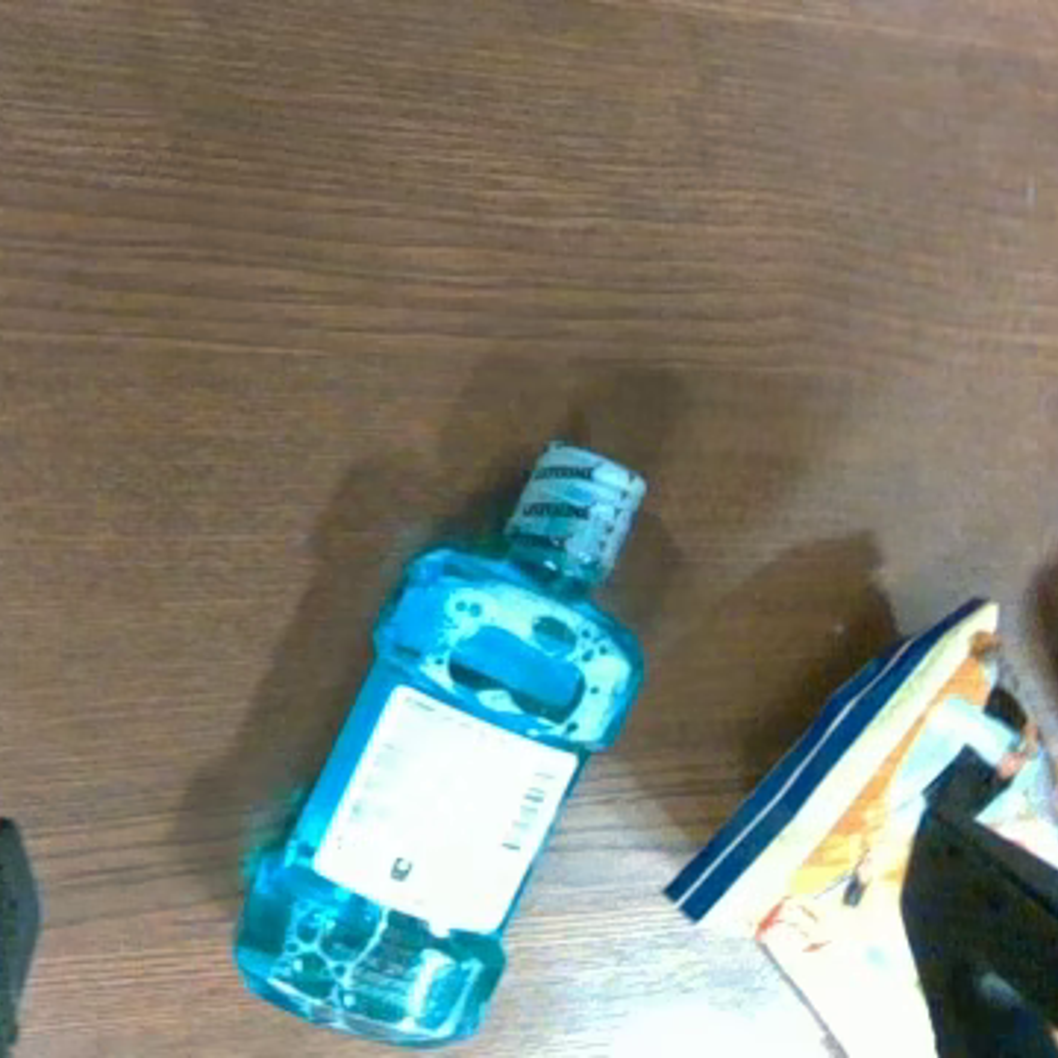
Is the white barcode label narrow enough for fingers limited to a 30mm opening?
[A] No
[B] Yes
[A] No
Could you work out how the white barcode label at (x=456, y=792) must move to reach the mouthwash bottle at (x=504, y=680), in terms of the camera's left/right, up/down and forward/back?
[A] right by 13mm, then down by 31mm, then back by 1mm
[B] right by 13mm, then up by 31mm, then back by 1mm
[B] right by 13mm, then up by 31mm, then back by 1mm
